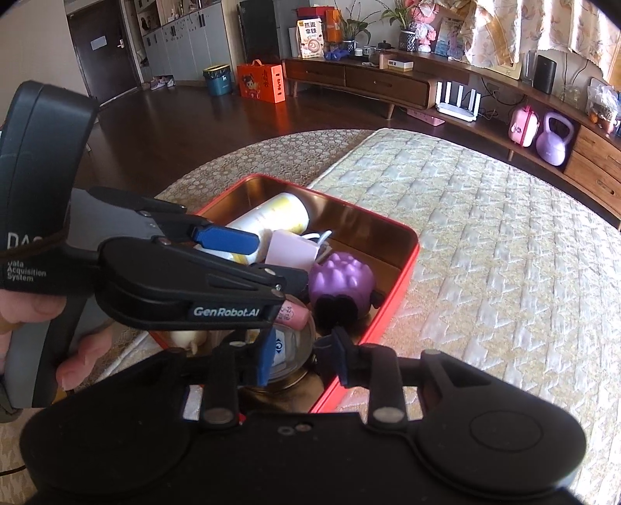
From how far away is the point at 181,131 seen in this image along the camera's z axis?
1.884 metres

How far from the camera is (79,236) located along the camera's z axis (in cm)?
9.0

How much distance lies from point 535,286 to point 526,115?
1343 millimetres

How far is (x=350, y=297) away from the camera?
7.86 inches

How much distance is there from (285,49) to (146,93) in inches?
111.12

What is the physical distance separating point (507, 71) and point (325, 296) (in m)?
1.725

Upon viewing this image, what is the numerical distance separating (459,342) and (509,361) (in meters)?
0.054

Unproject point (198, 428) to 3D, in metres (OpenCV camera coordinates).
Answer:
(-0.023, 0.035, 0.052)

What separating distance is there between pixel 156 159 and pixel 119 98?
11.447 feet

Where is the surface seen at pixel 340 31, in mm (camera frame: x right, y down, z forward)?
(256, -1705, 1587)

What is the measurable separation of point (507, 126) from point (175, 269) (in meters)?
1.819

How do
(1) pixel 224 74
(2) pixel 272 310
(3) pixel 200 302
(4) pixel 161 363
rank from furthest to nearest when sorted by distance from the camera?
(1) pixel 224 74 > (2) pixel 272 310 > (3) pixel 200 302 > (4) pixel 161 363

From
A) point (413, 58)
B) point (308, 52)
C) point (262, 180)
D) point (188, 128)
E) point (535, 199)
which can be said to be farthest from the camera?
point (188, 128)

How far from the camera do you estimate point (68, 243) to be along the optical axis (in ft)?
0.267

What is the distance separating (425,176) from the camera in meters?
0.367

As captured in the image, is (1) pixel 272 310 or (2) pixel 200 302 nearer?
(2) pixel 200 302

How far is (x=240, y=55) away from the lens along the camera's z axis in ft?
6.937

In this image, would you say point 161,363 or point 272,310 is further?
point 272,310

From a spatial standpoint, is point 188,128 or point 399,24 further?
point 188,128

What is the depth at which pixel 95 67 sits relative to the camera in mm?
2841

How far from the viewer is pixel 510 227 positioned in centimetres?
29.7

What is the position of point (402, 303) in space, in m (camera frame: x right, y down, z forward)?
(0.087, 0.034, 0.246)

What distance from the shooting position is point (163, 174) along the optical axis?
1492 mm
